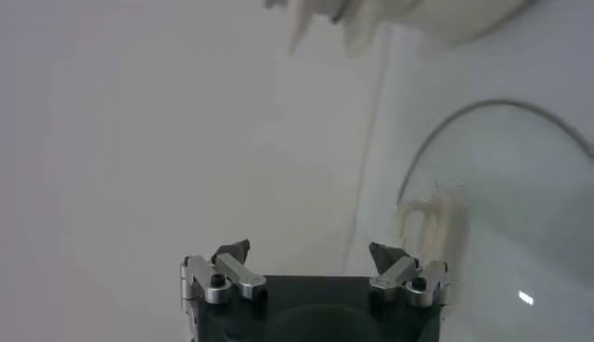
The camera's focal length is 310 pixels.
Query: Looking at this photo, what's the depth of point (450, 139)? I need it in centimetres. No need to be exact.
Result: 32 cm.
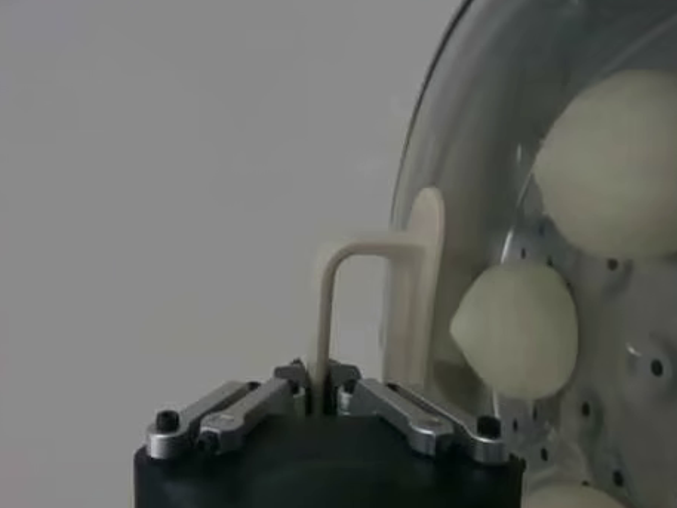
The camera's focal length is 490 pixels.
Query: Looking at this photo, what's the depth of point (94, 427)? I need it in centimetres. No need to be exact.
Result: 48 cm.
